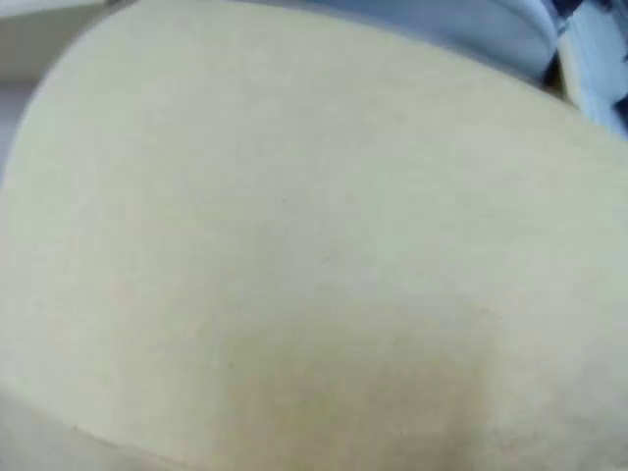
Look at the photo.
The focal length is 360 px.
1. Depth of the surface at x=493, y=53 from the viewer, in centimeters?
17 cm
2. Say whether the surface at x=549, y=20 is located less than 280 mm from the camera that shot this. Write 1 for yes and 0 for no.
1
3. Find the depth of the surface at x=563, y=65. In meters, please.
0.16 m
